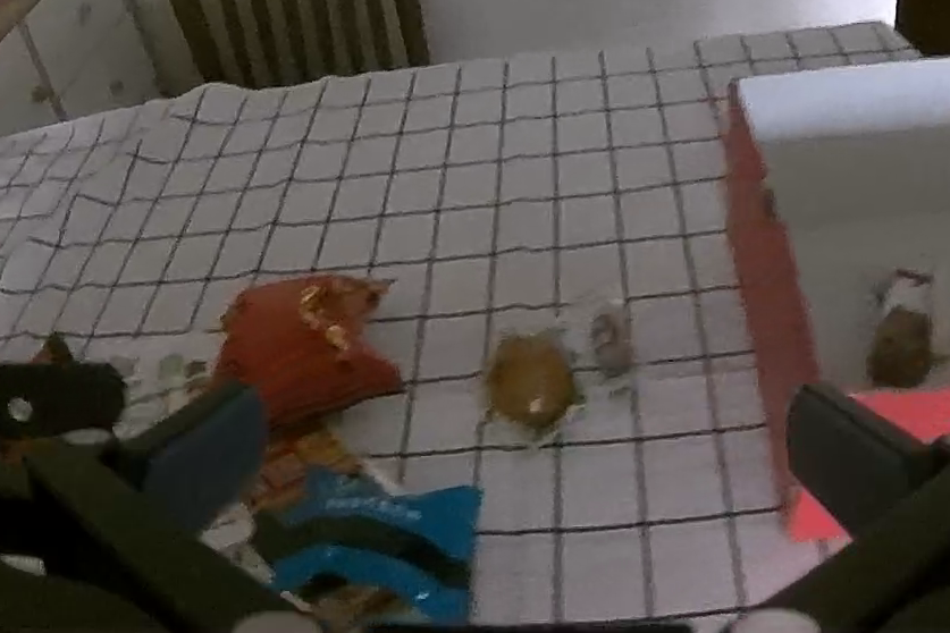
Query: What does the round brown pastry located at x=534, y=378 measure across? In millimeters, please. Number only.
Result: 45
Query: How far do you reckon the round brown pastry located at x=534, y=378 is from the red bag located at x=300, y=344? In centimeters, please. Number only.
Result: 11.4
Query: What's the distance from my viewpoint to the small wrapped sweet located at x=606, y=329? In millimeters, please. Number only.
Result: 433
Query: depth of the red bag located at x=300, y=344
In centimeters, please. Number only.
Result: 39.4
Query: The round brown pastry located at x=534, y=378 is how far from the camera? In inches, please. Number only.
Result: 15.5
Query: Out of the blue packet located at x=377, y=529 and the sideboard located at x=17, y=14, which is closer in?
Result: blue packet
